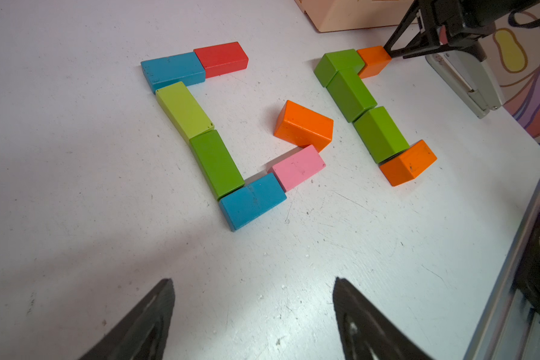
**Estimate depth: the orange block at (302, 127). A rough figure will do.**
Maybe 22cm.

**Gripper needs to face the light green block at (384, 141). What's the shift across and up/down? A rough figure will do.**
Shift it 16cm right and 1cm up.

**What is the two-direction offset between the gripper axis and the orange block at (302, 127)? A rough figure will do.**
You'd move 5cm right and 3cm up.

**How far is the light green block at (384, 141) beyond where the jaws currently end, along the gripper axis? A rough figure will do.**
I'd say 18cm.

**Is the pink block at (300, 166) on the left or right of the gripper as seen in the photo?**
Easy: right.

